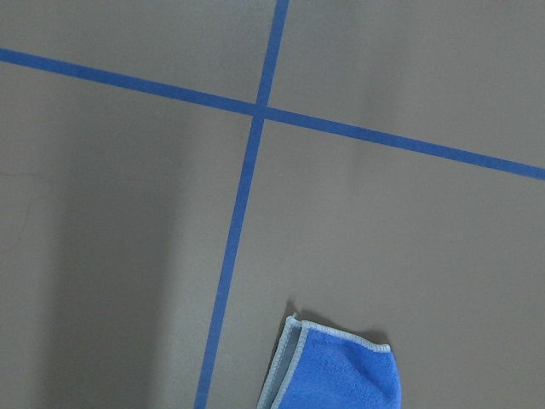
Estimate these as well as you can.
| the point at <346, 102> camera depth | 33.7 centimeters |
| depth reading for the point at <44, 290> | 32.6 centimeters |
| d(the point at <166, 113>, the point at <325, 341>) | 23.4 centimeters |
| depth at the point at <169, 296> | 33.5 centimeters |
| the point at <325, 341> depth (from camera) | 33.8 centimeters |
